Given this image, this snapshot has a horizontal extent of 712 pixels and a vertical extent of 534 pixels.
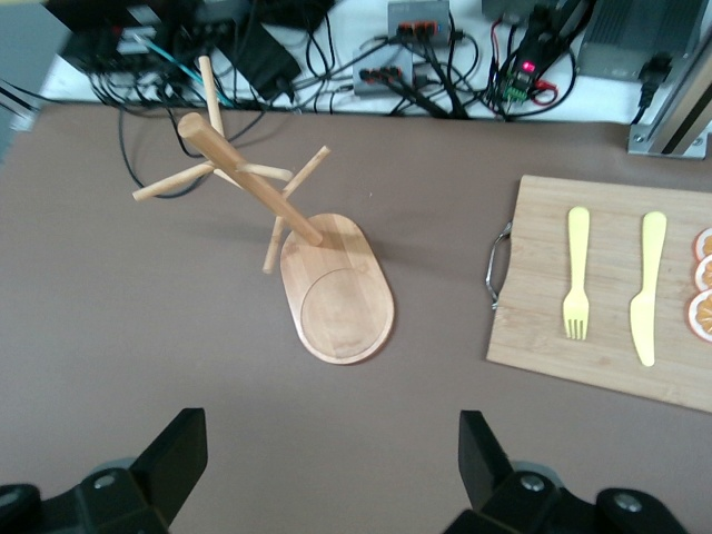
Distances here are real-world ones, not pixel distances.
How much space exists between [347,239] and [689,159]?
1.403ft

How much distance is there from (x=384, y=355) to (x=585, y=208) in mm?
303

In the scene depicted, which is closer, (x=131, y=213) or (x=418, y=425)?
(x=418, y=425)

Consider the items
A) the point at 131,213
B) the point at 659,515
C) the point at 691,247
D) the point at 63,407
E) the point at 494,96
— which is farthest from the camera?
the point at 131,213

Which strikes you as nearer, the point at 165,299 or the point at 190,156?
the point at 165,299

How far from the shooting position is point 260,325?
0.613 meters

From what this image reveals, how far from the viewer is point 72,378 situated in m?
0.682

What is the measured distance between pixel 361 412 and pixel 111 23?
33.26 inches

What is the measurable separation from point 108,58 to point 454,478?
92.4cm

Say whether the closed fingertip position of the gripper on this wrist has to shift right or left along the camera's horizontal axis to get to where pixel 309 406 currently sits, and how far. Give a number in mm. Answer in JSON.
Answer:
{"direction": "left", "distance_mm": 54}

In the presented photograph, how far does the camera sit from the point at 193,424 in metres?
0.139

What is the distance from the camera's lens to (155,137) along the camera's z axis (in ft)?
2.560

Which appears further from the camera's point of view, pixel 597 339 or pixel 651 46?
pixel 651 46

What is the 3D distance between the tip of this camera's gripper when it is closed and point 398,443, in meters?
0.385

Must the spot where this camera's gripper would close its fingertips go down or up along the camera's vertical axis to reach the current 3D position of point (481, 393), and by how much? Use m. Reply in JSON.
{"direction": "down", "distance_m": 0.081}

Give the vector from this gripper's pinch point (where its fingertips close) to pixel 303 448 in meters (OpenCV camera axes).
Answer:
(-0.062, 0.163, 0.383)

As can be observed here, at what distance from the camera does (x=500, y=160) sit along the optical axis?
0.579 meters

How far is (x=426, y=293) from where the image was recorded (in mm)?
558

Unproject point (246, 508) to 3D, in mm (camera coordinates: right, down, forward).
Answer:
(-145, 303, 547)

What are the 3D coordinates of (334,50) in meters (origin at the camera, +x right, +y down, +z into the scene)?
(-0.042, -0.369, 0.716)

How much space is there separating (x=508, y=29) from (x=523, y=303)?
416 mm

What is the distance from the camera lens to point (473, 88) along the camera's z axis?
620mm

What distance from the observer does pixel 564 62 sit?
59.8cm

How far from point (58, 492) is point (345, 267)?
541 millimetres

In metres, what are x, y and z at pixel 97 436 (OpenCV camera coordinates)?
(-0.392, 0.247, 0.639)

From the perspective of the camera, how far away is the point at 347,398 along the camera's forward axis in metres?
0.549

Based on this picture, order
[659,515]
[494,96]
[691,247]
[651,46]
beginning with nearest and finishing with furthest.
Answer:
[659,515], [691,247], [651,46], [494,96]
